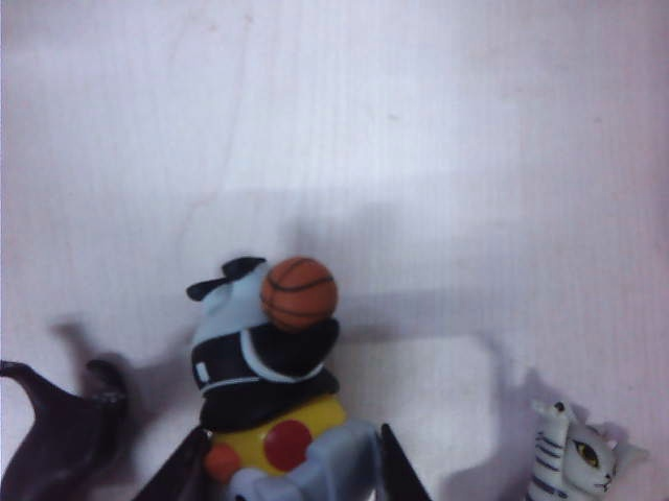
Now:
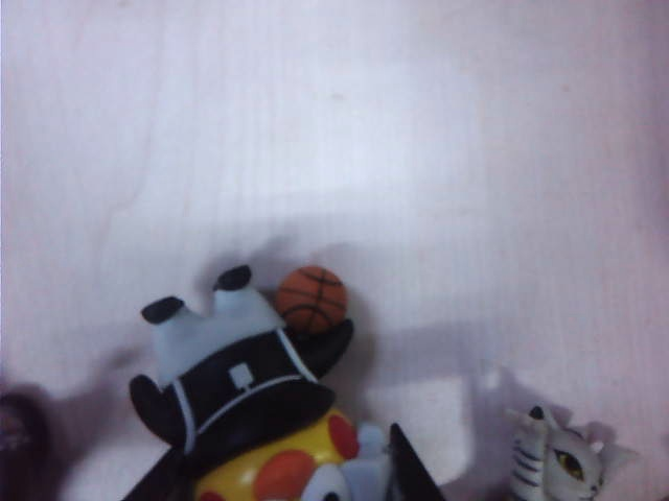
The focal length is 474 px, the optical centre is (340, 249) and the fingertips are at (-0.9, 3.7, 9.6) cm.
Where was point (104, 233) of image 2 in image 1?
[187, 220]
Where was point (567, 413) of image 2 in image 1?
[585, 412]
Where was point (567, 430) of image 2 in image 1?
[585, 426]
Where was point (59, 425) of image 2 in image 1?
[136, 391]
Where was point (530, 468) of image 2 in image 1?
[552, 454]
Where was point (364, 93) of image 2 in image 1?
[417, 111]
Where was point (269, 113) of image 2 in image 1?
[333, 120]
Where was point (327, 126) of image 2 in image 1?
[383, 136]
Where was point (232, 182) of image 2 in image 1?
[299, 177]
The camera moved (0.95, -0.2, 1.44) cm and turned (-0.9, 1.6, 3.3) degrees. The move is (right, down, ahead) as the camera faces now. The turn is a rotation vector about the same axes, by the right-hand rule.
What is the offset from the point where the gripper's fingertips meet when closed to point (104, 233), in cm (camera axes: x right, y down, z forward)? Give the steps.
Same point in image 1: (187, 220)
Lens distortion: small
With the camera's turn undone = (187, 220) rotated by (0.9, -1.6, -3.3) degrees = (170, 222)
Shift in x = 170 - 104 = 66 px
Pixels from centre = 170 - 340 = -170 px
Depth = (focal length · move right - pixels from centre · move ahead) / shift = (474 · 0.95 - (-170) · 1.44) / 66 = (450.3 - (-244.8)) / 66 = 695.1 / 66 = 10.5 cm
Right of the camera = (x - centre x) · depth / focal length = (104 - 340) · 10.5 / 474 = -5.2 cm
Down from the camera = (y - centre y) · depth / focal length = (233 - 249) · 10.5 / 474 = -0.4 cm
From the fingertips = (right, down, depth) - fingertips = (-5.2, -0.4, 10.5) - (-0.9, 3.7, 9.6) = (-4.3, -4.1, 0.9) cm
Would the fingertips close on that exact spot? no
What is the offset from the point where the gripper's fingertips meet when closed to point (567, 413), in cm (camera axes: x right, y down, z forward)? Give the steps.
Same point in image 1: (585, 412)
Lens distortion: small
With the camera's turn undone = (585, 412) rotated by (0.9, -1.6, -3.3) degrees = (576, 388)
Shift in y = 388 - 413 = -25 px
Pixels from centre = 388 - 249 = 139 px
Depth = (focal length · move down - pixels from centre · move ahead) / shift = (474 · (-0.2) - 139 · 1.44) / (-25) = (-94.8 - 200.16) / (-25) = -294.96 / (-25) = 11.8 cm
Right of the camera = (x - centre x) · depth / focal length = (567 - 340) · 11.8 / 474 = 5.7 cm
Down from the camera = (y - centre y) · depth / focal length = (413 - 249) · 11.8 / 474 = 4.1 cm
From the fingertips = (right, down, depth) - fingertips = (5.7, 4.1, 11.8) - (-0.9, 3.7, 9.6) = (6.6, 0.4, 2.2) cm
Would the fingertips close on that exact spot? no
